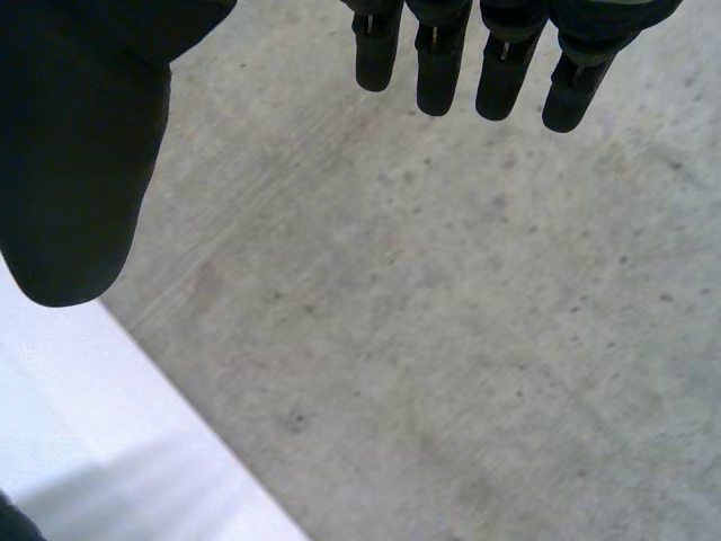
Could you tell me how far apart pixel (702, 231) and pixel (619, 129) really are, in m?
Just about 0.142 metres.
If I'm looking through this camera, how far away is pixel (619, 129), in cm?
Pixel (619, 129) sits about 49.5 centimetres away.
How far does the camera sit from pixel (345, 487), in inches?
Approximately 18.4 inches.
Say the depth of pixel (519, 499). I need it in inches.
17.7 inches from the camera.
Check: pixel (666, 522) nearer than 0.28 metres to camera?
Nope.
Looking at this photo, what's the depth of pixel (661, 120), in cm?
I'd estimate 49.2 centimetres.
